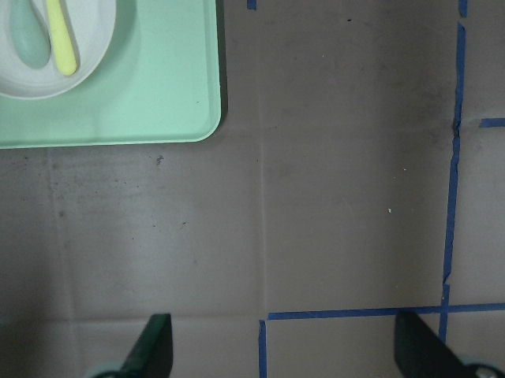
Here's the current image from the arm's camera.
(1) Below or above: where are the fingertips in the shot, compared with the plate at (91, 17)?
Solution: In the shot, the fingertips are below the plate at (91, 17).
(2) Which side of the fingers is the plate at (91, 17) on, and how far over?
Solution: That's 19.4 cm left.
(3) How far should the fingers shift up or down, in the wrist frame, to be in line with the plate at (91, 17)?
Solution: Should be 22.2 cm up.
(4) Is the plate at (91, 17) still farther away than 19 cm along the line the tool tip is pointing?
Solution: yes
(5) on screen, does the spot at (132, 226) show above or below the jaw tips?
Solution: In the image, the spot at (132, 226) is above the jaw tips.
